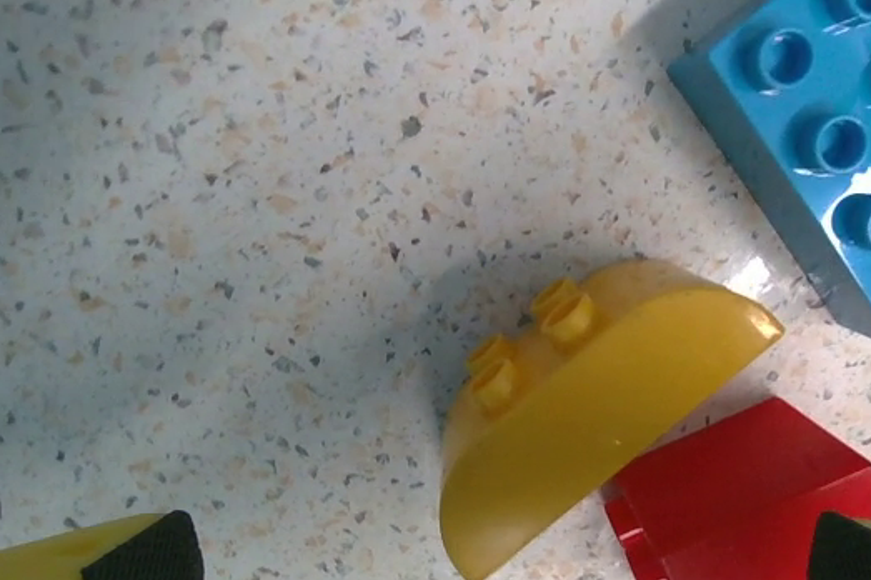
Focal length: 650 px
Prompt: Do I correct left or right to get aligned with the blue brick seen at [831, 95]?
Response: Right.

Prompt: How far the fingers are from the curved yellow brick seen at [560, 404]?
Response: 23 mm.

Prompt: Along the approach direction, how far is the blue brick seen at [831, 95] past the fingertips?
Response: 40 mm.

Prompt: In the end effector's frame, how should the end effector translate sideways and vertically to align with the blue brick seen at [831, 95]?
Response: Right: 51 mm, up: 57 mm.

